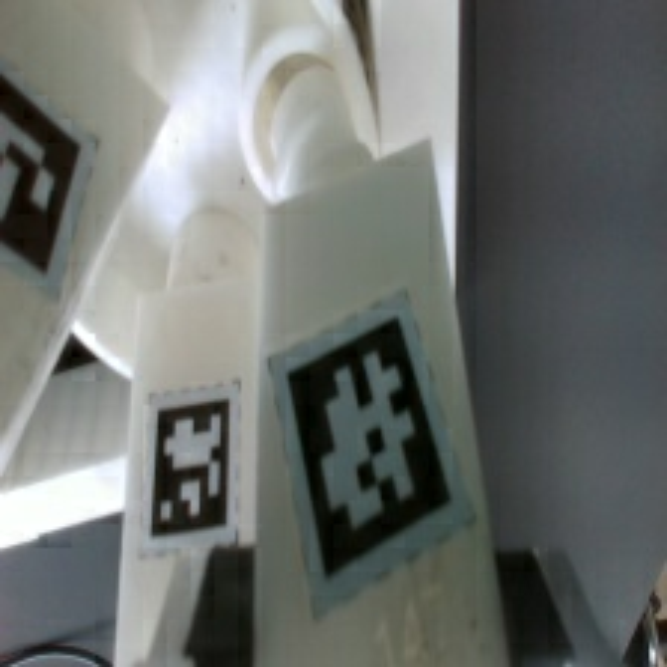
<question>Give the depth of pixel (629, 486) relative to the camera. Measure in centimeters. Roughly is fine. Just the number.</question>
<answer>29</answer>
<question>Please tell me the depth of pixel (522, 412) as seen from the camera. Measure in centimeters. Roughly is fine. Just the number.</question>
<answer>24</answer>
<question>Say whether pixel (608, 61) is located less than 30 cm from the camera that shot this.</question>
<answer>yes</answer>
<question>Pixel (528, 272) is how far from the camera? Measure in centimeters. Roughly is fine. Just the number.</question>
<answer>20</answer>
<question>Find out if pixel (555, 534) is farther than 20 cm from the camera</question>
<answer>yes</answer>
